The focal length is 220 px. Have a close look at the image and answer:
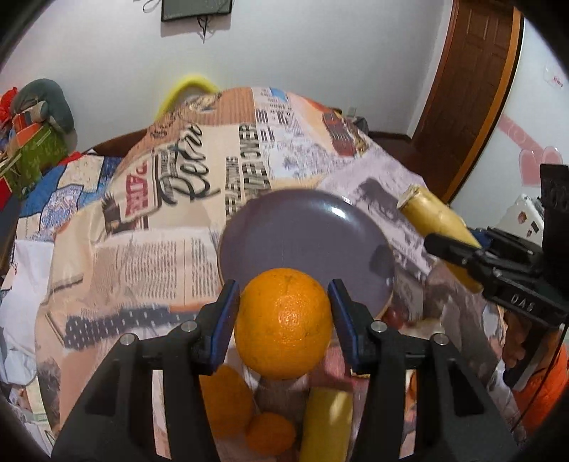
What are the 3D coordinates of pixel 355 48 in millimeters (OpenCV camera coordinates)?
(516, -1334, 1138)

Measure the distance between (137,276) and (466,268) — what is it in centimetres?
29.5

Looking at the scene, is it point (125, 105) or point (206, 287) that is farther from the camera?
point (125, 105)

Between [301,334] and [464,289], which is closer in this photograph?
[301,334]

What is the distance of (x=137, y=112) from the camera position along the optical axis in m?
1.007

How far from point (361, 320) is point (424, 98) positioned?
7.981 ft

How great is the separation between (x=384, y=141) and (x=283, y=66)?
50.22 inches

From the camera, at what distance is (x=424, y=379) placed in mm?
51

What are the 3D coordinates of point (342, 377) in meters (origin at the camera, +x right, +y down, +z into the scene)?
(0.050, 0.128, 0.153)

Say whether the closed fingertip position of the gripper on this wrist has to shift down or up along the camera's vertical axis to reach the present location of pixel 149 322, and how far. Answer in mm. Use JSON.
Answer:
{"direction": "down", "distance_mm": 49}

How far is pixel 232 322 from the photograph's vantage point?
93mm

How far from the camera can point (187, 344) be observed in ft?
0.206

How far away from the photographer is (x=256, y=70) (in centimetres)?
112.5

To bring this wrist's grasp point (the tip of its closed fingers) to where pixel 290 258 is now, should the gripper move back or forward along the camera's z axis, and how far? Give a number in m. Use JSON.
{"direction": "forward", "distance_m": 0.101}

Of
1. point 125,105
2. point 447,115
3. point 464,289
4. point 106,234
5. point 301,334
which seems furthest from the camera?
point 447,115

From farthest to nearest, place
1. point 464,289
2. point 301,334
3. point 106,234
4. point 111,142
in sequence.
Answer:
point 111,142 > point 464,289 > point 106,234 > point 301,334

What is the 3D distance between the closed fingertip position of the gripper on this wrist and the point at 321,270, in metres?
0.105

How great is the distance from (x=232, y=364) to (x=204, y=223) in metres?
0.161

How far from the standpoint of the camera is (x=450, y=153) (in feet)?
4.929

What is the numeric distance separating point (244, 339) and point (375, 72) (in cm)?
197.9

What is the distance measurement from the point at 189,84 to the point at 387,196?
1.301m

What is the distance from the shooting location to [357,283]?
219 mm

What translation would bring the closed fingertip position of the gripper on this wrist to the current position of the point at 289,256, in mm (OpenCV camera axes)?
(5, -6, 102)

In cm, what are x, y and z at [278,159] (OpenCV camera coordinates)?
(-1.2, -13.2, 39.9)

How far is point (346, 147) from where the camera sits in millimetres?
440

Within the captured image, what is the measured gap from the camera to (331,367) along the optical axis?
16.0cm
